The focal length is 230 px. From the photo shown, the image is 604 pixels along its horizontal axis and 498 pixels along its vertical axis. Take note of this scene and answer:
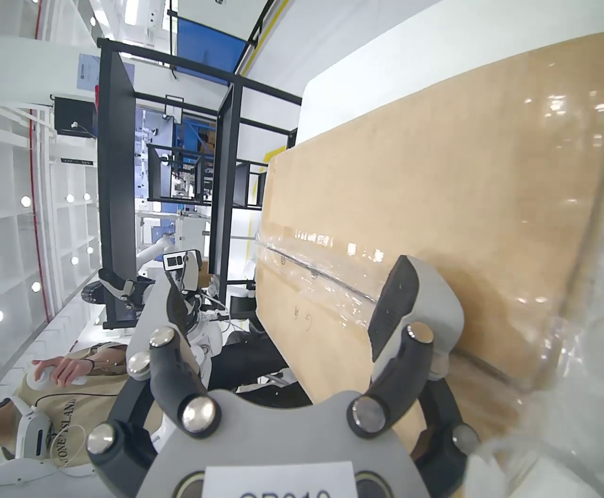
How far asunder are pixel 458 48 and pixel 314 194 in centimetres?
26.2

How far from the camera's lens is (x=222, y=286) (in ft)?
2.61

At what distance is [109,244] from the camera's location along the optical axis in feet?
1.97

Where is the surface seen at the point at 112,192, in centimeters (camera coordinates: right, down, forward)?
(-49.7, -15.3, 59.8)

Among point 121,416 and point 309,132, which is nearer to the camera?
point 121,416

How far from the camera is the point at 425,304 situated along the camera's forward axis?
7.7 cm

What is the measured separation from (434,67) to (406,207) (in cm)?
28.1

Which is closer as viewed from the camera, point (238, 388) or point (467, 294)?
point (467, 294)

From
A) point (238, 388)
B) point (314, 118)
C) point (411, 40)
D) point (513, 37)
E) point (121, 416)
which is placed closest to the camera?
point (121, 416)

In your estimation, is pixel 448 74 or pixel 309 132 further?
pixel 309 132

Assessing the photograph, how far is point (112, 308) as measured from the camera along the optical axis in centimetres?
63.2

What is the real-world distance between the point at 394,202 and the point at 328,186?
0.06 metres

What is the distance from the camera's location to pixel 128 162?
0.74 metres

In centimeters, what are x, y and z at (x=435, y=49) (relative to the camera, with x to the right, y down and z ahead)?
(17.7, -25.4, 26.7)

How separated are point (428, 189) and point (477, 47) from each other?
256 millimetres

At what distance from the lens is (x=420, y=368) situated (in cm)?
6.7

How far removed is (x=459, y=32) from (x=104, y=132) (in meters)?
0.75

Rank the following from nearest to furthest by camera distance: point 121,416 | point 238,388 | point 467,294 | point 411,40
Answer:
point 121,416 < point 467,294 < point 411,40 < point 238,388

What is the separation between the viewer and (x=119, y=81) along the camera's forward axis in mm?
583

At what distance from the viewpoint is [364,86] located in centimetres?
38.6

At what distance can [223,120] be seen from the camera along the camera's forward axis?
2.879 feet

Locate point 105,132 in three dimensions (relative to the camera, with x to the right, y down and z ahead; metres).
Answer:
(-0.487, -0.298, 0.555)

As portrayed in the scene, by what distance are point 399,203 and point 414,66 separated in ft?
0.99
